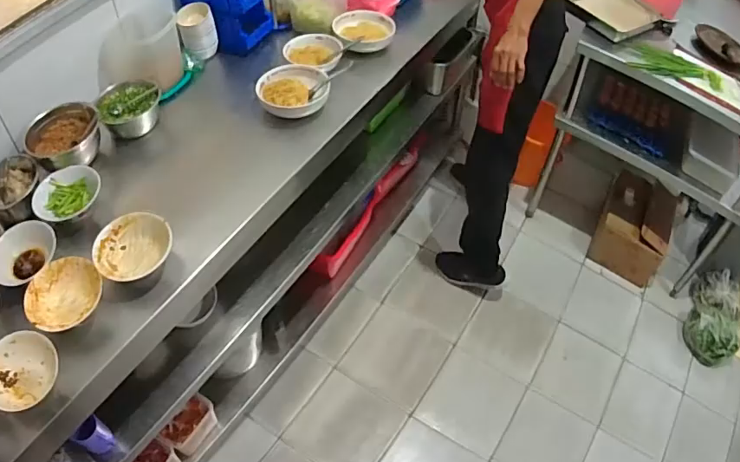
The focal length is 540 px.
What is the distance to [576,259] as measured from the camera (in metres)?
1.983

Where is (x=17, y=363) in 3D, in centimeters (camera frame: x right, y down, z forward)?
(-60.0, 23.6, 75.7)

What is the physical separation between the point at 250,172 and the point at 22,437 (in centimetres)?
72.9

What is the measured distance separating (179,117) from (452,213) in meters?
1.073

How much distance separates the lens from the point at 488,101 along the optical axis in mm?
1422

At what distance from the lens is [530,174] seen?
2041 millimetres

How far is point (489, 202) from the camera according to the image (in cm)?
164.3

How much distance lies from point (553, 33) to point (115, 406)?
1420 mm

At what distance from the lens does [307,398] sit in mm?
1630

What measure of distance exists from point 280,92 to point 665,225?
1.545 meters

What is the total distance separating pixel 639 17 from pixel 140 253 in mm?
1676

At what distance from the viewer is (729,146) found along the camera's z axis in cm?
141.5

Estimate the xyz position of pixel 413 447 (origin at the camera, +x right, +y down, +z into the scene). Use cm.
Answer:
(15.2, 66.1, 155.5)

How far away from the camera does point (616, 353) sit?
1.760 metres

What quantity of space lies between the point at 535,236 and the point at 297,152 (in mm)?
1218

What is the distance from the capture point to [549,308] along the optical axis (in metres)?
1.845

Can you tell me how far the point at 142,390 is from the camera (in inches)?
42.36

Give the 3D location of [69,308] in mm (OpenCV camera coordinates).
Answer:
(-546, 145, 860)
